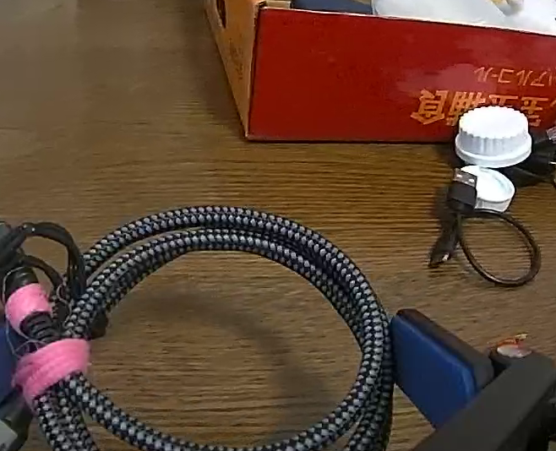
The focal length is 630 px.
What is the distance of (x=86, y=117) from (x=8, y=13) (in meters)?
0.201

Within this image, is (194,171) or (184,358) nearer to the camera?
(184,358)

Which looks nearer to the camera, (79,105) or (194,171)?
(194,171)

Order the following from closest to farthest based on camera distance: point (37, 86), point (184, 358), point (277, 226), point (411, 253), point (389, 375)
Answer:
point (389, 375) < point (277, 226) < point (184, 358) < point (411, 253) < point (37, 86)

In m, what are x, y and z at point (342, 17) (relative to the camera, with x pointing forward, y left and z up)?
(0.287, -0.032, 0.098)

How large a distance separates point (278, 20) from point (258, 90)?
0.125 ft

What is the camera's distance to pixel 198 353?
8.35 inches

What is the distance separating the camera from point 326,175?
312 mm

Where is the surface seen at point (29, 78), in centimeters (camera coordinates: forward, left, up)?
(36.2, 15.3, 9.0)

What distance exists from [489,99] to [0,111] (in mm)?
275

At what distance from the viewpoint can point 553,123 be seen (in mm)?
354

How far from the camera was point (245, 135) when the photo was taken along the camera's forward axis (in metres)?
0.334

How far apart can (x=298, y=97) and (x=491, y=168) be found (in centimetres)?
10.6

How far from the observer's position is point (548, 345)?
0.233 metres

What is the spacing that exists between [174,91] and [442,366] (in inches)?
11.07

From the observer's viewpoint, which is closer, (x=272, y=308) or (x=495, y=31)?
(x=272, y=308)

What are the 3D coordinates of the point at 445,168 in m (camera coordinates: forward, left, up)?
(0.332, -0.091, 0.029)

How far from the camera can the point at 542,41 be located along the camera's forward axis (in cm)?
31.4

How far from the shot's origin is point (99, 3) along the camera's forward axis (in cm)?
48.9

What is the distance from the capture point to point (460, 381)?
0.115m

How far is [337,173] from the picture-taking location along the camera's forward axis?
315 mm

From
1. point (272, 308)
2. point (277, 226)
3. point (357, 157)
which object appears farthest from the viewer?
point (357, 157)

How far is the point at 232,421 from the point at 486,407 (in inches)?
4.76
